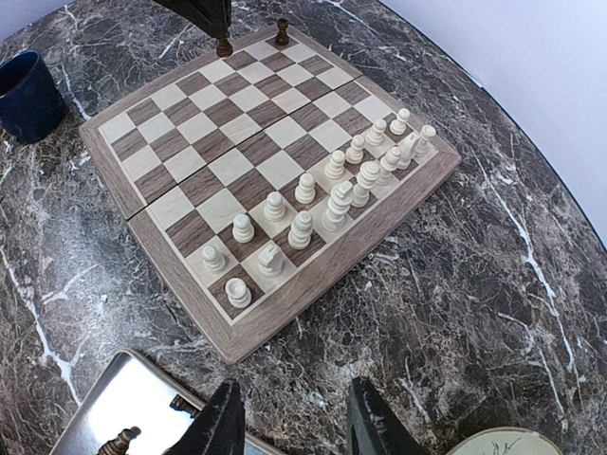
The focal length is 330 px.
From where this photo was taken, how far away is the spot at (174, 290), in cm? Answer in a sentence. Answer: The spot at (174, 290) sits 22.6 cm from the camera.
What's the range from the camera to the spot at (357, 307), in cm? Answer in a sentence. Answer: The estimated depth of the spot at (357, 307) from the camera is 25.6 cm.
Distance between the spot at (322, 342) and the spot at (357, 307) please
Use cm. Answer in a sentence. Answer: Measured in 3D, the distance from the spot at (322, 342) to the spot at (357, 307) is 4.0 cm.
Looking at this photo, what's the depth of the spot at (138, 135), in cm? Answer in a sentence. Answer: The camera's distance to the spot at (138, 135) comes out to 28.1 cm.
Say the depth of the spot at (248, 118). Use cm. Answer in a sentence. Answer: The distance from the camera to the spot at (248, 118) is 29.4 cm.
